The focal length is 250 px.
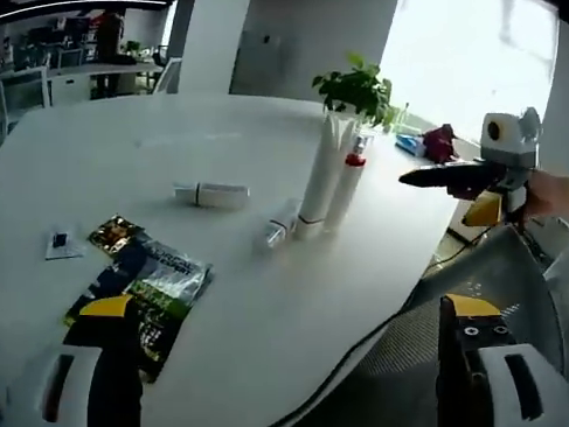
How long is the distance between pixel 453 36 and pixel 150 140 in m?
2.69

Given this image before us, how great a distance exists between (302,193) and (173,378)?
394 millimetres

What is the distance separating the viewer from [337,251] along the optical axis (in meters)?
0.36

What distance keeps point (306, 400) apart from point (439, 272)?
0.888 feet

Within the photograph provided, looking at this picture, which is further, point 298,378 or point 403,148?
point 403,148

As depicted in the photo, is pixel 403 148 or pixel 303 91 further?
pixel 303 91

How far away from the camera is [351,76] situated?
0.94 metres

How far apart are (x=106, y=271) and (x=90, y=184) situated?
0.21 meters

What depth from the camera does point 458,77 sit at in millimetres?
1665

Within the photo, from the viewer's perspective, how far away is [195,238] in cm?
31.5

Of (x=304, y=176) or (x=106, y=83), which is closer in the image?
(x=304, y=176)

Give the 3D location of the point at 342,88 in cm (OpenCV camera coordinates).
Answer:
(25.7, -54.8, 96.6)

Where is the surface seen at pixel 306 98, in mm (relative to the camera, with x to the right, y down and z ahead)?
(276, -1437, 2859)

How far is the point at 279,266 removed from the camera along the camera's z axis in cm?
31.2

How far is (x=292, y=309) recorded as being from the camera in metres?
0.26

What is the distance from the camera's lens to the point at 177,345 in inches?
7.56

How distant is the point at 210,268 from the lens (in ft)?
0.92

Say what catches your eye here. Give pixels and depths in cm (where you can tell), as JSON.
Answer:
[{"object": "tall white tube", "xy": [325, 172], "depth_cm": 30.5}, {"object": "small white bottle", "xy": [282, 224], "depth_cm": 33.9}, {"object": "small card", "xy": [61, 244]}, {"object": "red-collared pump bottle", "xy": [347, 187], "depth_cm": 34.7}, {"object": "white counter", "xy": [87, 167], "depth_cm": 37.1}, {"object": "potted plant", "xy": [355, 92], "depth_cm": 94.2}]
